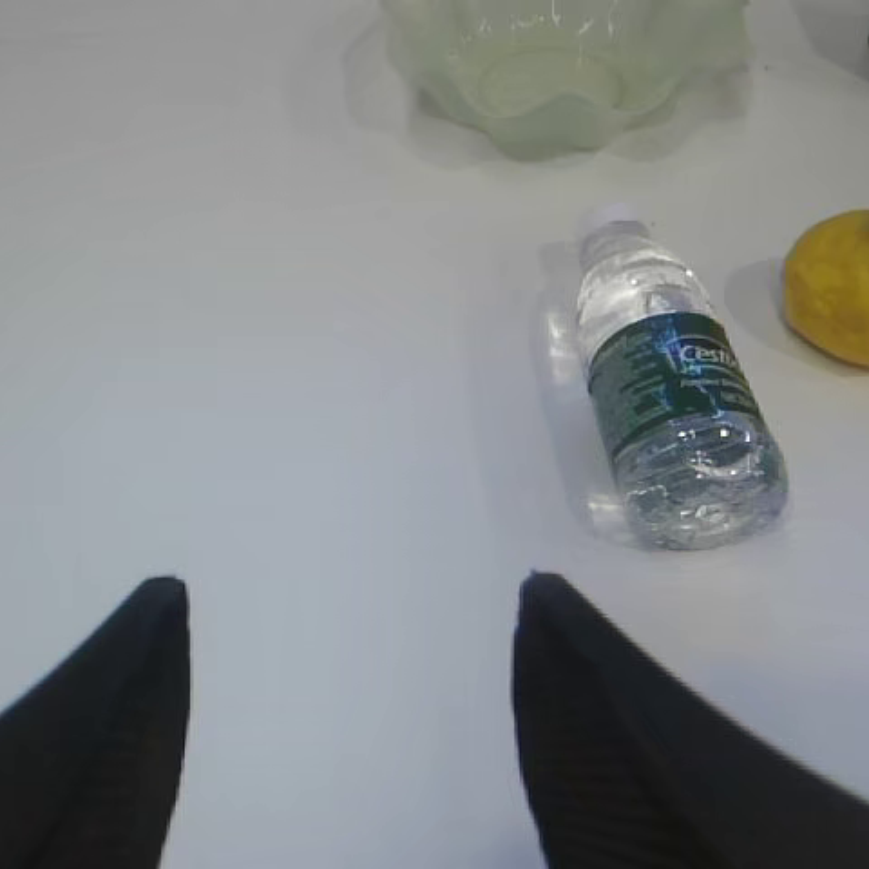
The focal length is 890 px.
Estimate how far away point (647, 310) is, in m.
0.386
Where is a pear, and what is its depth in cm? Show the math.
Location: (857, 283)
Edge pixels: (847, 212), (847, 362)
Apparent span = 362 − 212 = 150 px
True span ≈ 6.8 cm
Depth = focal length × true span / apparent span = 890 × 6.8 / 150 = 40.3 cm
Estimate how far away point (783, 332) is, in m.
0.441
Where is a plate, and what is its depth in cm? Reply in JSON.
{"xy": [563, 55], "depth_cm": 60.1}
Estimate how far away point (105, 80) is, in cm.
62.5
